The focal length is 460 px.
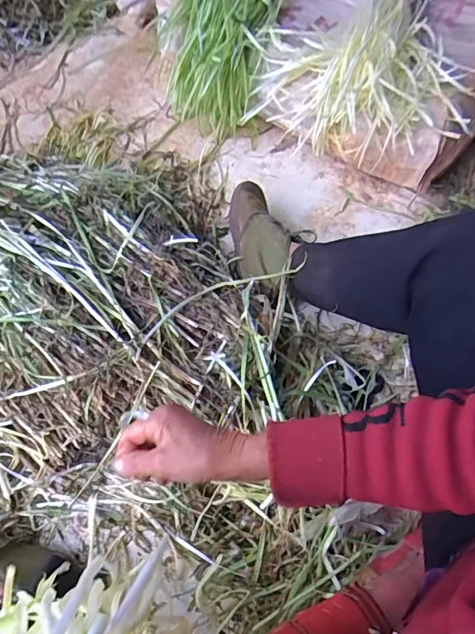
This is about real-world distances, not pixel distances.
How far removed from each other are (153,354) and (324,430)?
1.120 ft

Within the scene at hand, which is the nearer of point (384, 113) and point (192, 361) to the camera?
point (192, 361)

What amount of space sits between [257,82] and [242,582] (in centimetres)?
85.3

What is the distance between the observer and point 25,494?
23.80 inches

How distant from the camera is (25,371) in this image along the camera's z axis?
2.041ft

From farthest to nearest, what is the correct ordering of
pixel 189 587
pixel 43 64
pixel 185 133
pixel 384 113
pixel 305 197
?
pixel 43 64 > pixel 185 133 > pixel 305 197 > pixel 384 113 > pixel 189 587

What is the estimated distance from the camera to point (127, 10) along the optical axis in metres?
1.144

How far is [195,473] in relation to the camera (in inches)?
13.69

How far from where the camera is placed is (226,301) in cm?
68.6

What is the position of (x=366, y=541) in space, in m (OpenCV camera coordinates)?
(0.165, 0.297, 0.554)

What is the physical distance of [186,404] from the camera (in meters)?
0.611

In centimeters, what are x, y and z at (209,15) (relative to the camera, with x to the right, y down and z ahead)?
(-5.5, -52.0, 93.7)

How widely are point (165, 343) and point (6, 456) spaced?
0.935 ft

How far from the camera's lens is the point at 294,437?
0.351 m

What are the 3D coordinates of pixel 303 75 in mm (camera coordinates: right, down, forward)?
(112, -401, 894)

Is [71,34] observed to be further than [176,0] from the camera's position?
Yes

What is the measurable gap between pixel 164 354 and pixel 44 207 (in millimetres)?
316

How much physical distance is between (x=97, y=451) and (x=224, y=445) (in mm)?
357

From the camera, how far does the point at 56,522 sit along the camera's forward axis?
58.4cm

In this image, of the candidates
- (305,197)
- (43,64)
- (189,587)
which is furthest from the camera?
(43,64)

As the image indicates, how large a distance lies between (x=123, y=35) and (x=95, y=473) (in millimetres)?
1008

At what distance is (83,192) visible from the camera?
77.4cm
